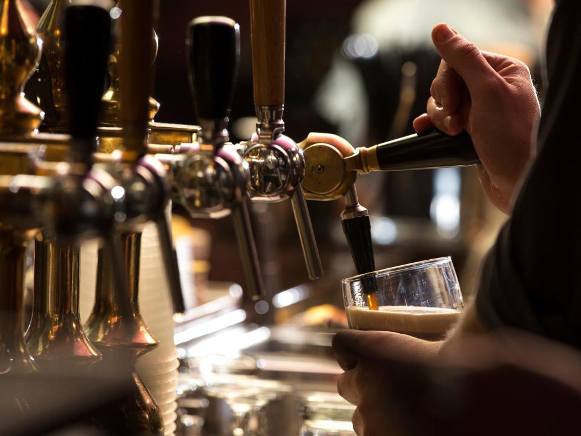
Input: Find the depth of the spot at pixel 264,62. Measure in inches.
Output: ~32.4 in
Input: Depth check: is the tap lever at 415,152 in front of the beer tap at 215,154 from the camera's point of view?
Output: no
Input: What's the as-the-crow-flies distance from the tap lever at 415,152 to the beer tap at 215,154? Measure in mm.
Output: ~233 mm
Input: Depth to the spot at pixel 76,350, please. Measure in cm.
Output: ~82.0 cm
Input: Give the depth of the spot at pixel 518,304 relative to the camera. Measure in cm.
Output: ~75.8 cm
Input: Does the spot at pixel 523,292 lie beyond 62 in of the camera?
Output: no
